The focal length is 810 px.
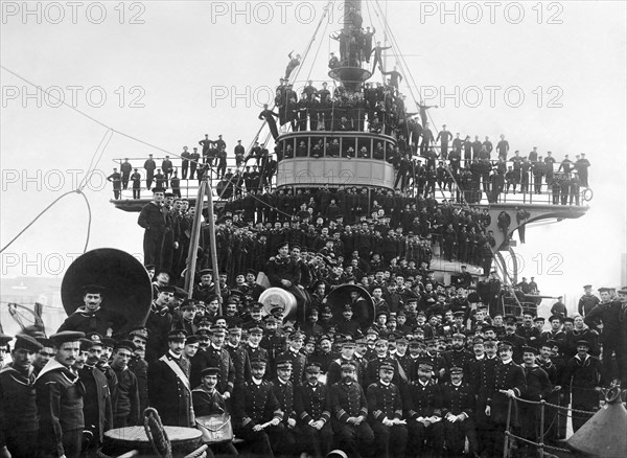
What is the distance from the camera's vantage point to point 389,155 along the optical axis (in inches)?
1183

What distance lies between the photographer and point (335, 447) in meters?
9.88

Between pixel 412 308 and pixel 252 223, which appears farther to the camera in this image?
pixel 252 223

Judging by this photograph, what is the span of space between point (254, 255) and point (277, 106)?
395 inches

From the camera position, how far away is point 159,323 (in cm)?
1009

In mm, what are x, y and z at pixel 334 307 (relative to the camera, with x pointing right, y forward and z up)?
(392, 14812, -1445)

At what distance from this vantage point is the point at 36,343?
7.13 meters

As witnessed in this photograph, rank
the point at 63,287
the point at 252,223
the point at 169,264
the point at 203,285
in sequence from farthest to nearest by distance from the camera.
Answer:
the point at 252,223, the point at 169,264, the point at 203,285, the point at 63,287

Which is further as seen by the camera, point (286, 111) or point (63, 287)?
point (286, 111)

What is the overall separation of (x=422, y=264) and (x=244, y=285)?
684 cm

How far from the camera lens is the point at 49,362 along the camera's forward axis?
707 cm

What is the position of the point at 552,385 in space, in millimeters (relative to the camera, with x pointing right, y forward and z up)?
(3366, 11398, -2202)

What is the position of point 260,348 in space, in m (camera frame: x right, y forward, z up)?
(-0.69, 10.62, -1.57)

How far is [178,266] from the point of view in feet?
56.5

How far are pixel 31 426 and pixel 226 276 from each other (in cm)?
1015

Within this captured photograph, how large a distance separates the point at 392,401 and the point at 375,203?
563 inches

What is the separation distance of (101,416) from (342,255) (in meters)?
12.9

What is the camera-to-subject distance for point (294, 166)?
30.0 metres

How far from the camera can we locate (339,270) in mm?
17391

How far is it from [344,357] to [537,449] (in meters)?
2.71

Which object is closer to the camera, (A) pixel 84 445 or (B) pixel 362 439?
(A) pixel 84 445

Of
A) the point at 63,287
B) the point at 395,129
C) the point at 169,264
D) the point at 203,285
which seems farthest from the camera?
the point at 395,129

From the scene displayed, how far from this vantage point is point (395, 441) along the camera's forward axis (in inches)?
398
